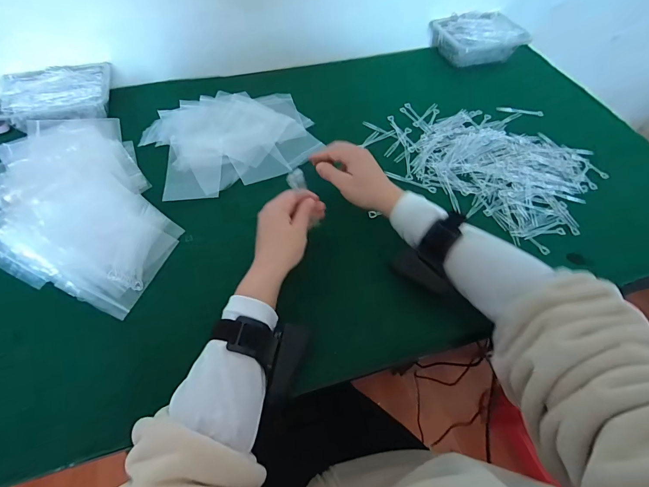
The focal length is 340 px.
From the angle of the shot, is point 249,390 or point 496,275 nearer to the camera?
point 249,390

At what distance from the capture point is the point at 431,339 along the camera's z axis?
1.544ft

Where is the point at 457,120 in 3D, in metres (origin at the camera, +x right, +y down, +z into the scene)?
(0.242, -0.225, 0.621)

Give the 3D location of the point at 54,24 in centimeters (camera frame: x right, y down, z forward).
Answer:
(-54.9, -44.4, 65.6)

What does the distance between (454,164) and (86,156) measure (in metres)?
0.548

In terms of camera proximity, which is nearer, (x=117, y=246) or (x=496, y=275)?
(x=496, y=275)

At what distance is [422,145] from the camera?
1.914ft

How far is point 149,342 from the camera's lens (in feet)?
1.393

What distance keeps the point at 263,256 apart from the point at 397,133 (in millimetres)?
356

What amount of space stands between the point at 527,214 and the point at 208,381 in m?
0.478

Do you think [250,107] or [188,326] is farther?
[250,107]

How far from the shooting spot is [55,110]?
1.714ft

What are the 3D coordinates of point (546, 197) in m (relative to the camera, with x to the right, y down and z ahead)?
(0.338, -0.071, 0.528)

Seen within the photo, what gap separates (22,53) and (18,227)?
0.530 meters

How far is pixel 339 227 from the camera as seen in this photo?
1.718 ft

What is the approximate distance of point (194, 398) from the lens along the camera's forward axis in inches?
12.19

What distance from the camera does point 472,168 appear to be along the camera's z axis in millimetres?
554

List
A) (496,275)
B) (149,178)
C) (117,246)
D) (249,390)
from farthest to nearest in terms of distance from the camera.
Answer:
(149,178) > (117,246) > (496,275) > (249,390)

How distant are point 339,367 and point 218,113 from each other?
0.453 meters

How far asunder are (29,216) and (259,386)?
332mm

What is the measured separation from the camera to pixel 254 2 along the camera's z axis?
81.4 cm

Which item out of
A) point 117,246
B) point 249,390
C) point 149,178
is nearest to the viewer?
point 249,390

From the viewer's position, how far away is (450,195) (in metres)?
0.527
